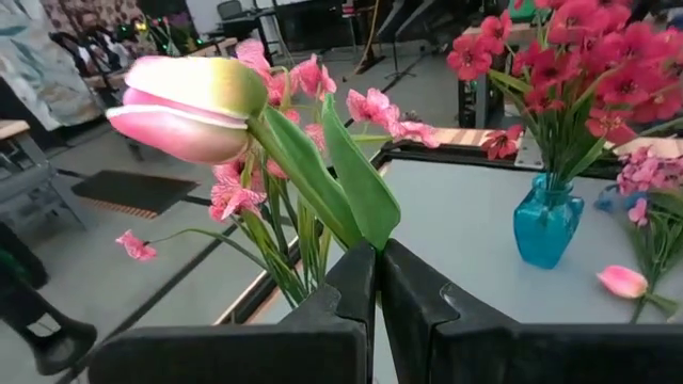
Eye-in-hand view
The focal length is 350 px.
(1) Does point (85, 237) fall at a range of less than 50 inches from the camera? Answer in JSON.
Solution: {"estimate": false}
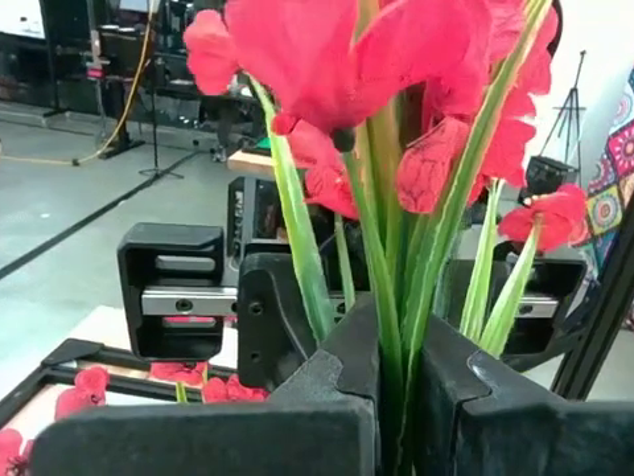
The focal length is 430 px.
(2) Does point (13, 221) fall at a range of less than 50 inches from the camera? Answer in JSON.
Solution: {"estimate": false}
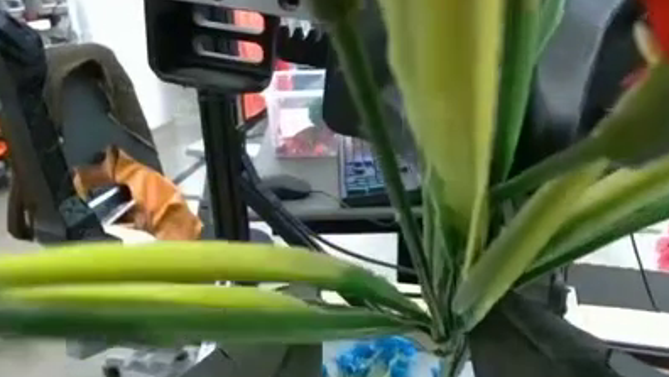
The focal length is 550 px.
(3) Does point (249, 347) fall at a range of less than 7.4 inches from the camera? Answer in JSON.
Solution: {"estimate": true}
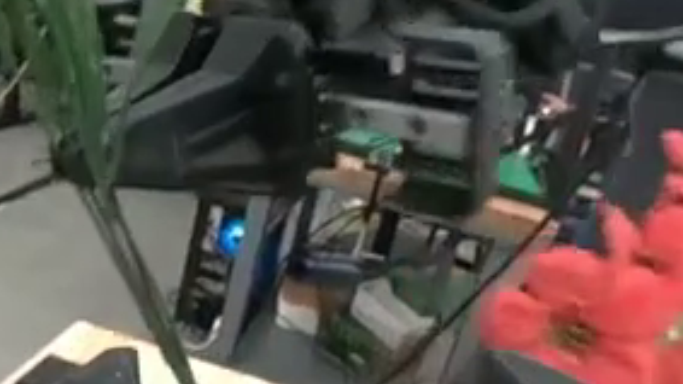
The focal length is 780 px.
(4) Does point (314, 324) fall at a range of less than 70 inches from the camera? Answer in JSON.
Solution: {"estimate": false}
